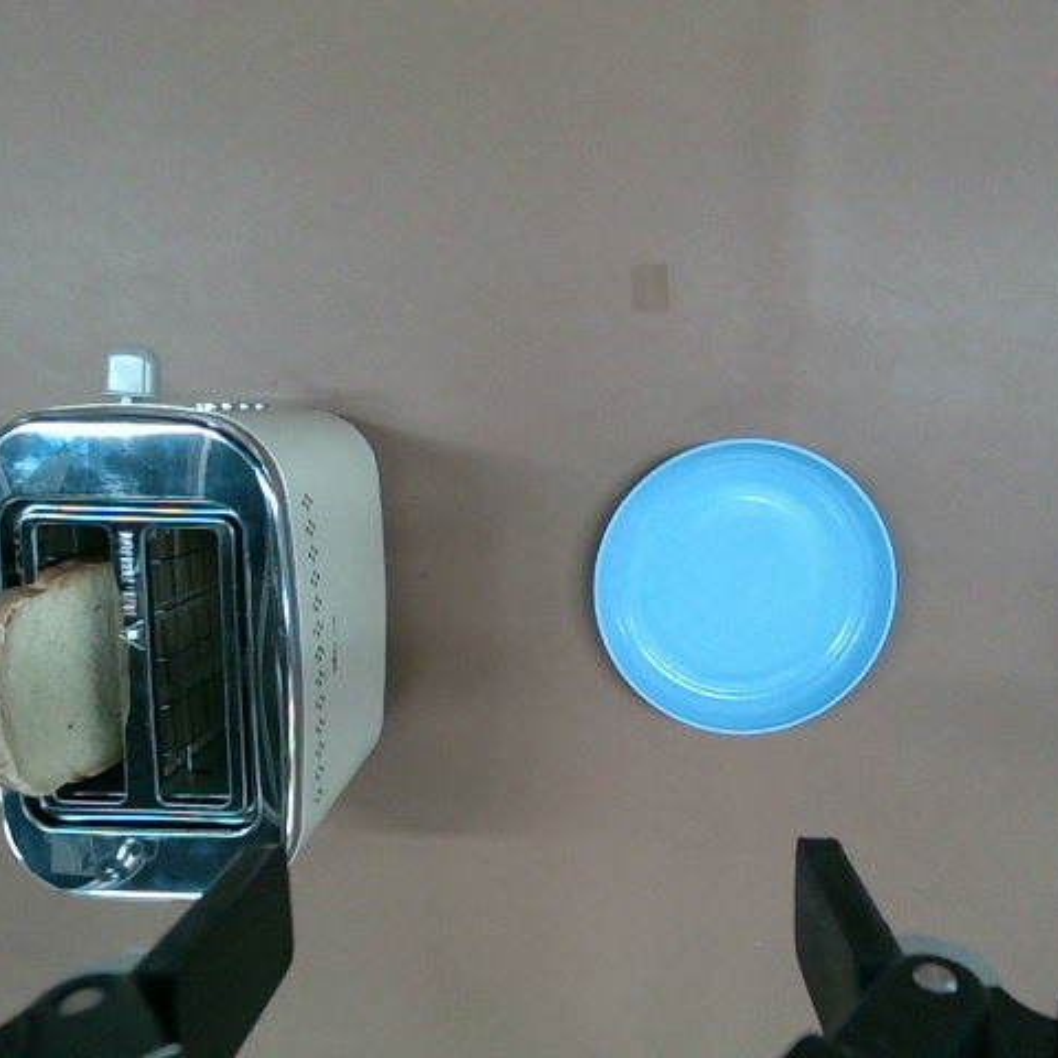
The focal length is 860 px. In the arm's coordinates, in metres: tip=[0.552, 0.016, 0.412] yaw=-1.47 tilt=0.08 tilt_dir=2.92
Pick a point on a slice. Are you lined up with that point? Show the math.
Slice: pixel (45, 655)
Going straight down, the gripper lands at: (602, 528)
Offset right in the picture ≈ -0.250 m
Offset up in the picture ≈ -0.023 m
Picture right, in the arm's axes = (cos(yaw), sin(yaw)) = (cos(-1.47), sin(-1.47)) = (0.101, -0.995)
Picture up, in the arm's axes = (-sin(yaw), cos(yaw)) = (0.995, 0.101)
Move = offset right × picture right + offset up × picture up = -0.250 × (0.101, -0.995) + (-0.023) × (0.995, 0.101) = (-0.048, 0.246) m
Goal = tip + move = (0.552, 0.016) + (-0.048, 0.246) = (0.504, 0.262) m
Distance to move = √((-0.048)² + 0.246²) = 0.251 m
Lined up (within 0.02 m)? 0.251 ≥ 0.02, so no
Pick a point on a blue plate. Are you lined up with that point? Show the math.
Blue plate: pixel (743, 567)
Going straight down, the gripper lands at: (602, 528)
Offset right in the picture ≈ 0.095 m
Offset up in the picture ≈ -0.028 m
Picture right, in the arm's axes = (cos(yaw), sin(yaw)) = (cos(-1.47), sin(-1.47)) = (0.101, -0.995)
Picture up, in the arm's axes = (-sin(yaw), cos(yaw)) = (0.995, 0.101)
Move = offset right × picture right + offset up × picture up = 0.095 × (0.101, -0.995) + (-0.028) × (0.995, 0.101) = (-0.018, -0.097) m
Goal = tip + move = (0.552, 0.016) + (-0.018, -0.097) = (0.534, -0.081) m
Distance to move = √((-0.018)² + (-0.097)²) = 0.099 m
Lined up (within 0.02 m)? 0.099 ≥ 0.02, so no
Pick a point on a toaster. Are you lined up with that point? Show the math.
Toaster: pixel (230, 512)
Going straight down, the gripper lands at: (602, 528)
Offset right in the picture ≈ -0.167 m
Offset up in the picture ≈ 0.039 m
Picture right, in the arm's axes = (cos(yaw), sin(yaw)) = (cos(-1.47), sin(-1.47)) = (0.101, -0.995)
Picture up, in the arm's axes = (-sin(yaw), cos(yaw)) = (0.995, 0.101)
Move = offset right × picture right + offset up × picture up = -0.167 × (0.101, -0.995) + 0.039 × (0.995, 0.101) = (0.022, 0.170) m
Goal = tip + move = (0.552, 0.016) + (0.022, 0.170) = (0.574, 0.186) m
Distance to move = √(0.022² + 0.170²) = 0.171 m
Lined up (within 0.02 m)? 0.171 ≥ 0.02, so no
